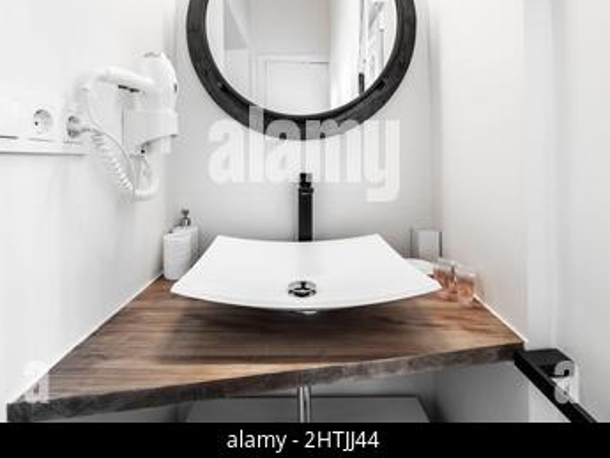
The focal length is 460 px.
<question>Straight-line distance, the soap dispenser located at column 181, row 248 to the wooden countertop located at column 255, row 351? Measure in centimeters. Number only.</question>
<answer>34.6</answer>
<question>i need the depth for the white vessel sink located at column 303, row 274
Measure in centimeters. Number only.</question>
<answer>82.9</answer>
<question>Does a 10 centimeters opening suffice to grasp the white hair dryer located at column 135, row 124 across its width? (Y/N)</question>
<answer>N.</answer>
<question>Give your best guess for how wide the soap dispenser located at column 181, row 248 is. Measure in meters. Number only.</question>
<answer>0.076</answer>
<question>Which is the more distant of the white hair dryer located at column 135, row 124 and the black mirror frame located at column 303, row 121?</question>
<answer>black mirror frame</answer>
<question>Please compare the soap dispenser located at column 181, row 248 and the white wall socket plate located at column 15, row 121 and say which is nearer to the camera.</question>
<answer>white wall socket plate</answer>
